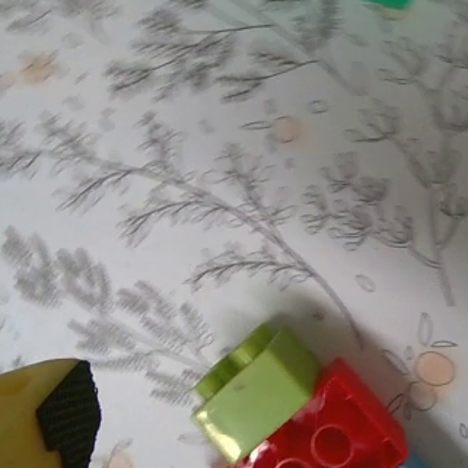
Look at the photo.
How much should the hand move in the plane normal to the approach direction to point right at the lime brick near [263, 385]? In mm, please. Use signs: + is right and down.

(-8, 54)

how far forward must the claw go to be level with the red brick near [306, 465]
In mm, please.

46

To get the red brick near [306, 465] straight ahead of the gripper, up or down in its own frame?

down

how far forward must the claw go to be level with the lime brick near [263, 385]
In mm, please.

51

